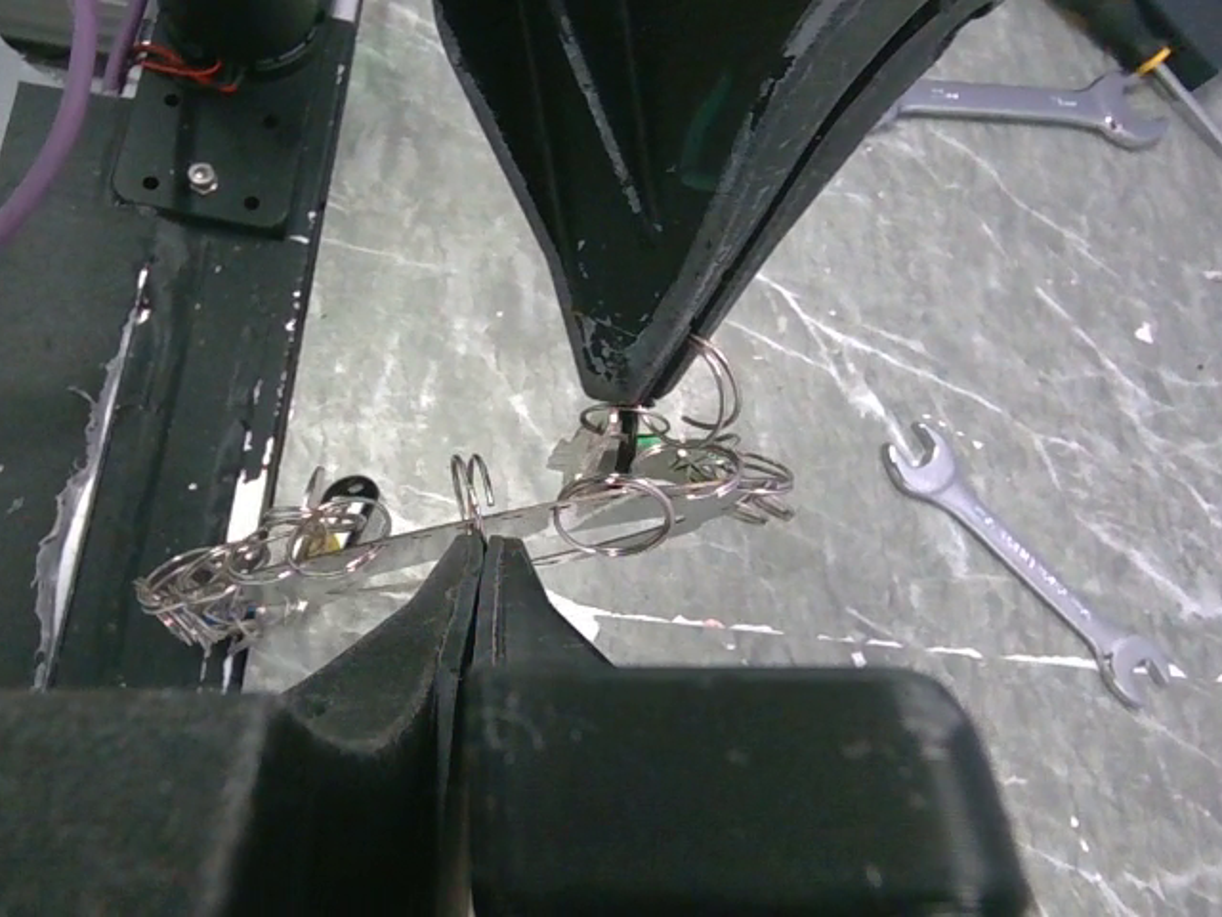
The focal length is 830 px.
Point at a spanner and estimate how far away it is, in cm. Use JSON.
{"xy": [927, 478], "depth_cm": 38.5}
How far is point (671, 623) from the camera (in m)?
0.346
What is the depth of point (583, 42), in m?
0.118
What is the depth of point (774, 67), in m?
0.096
